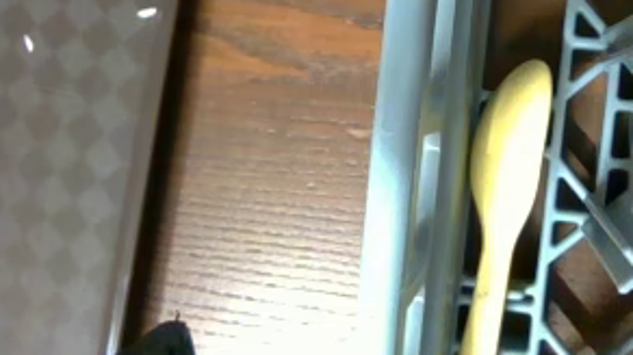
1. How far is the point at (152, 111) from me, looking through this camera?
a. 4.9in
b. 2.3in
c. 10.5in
c.
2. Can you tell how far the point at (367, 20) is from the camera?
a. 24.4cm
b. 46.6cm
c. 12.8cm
a.
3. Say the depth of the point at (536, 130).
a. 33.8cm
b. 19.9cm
b.
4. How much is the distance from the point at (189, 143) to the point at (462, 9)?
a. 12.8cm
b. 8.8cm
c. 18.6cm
a.
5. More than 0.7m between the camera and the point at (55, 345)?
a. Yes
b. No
b.
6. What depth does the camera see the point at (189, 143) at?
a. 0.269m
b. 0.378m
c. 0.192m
a.
